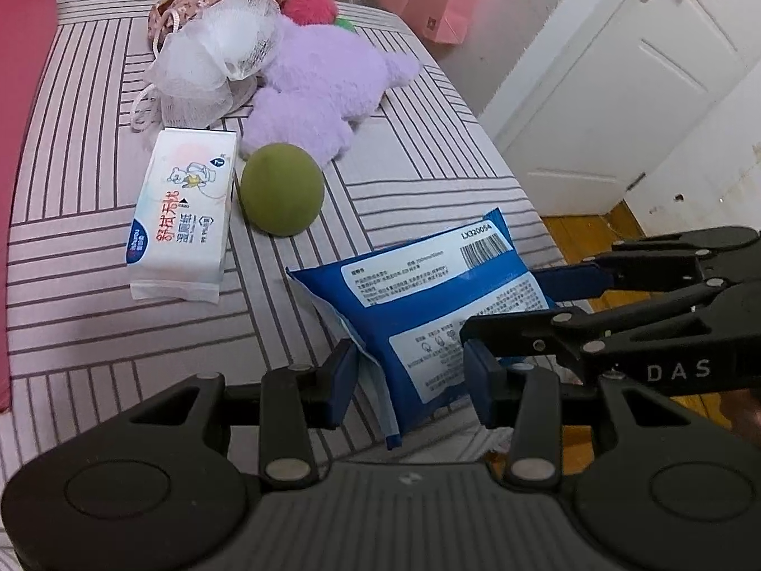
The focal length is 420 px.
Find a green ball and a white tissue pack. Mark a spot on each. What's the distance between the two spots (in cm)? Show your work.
Green ball: pixel (281, 189), depth ≈ 17.7 cm
White tissue pack: pixel (178, 218), depth ≈ 15.6 cm
Offset in the image plane ≈ 4.3 cm
Depth offset = 17.7 - 15.6 = 2.1 cm
Straight-line distance = √(offset in the image plane² + depth offset²) = √(4.3² + 2.1²) = 4.8 cm
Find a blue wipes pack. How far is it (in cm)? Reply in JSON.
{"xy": [431, 297], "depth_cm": 18.0}
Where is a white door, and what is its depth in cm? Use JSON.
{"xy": [654, 73], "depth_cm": 89.6}
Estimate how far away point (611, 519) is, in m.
0.046
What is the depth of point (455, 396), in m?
0.167
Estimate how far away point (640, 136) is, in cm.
117.5
